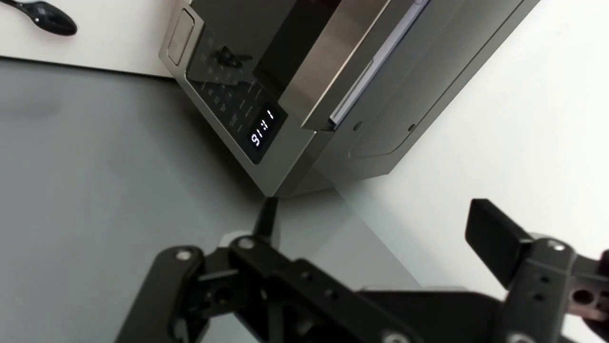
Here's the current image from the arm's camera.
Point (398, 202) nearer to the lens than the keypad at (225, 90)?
No.
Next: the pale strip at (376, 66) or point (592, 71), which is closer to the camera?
pale strip at (376, 66)
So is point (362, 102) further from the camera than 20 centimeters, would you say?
Yes.
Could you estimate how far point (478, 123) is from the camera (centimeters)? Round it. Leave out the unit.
56
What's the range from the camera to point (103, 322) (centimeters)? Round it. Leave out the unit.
28
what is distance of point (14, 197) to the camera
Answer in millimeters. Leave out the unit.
318
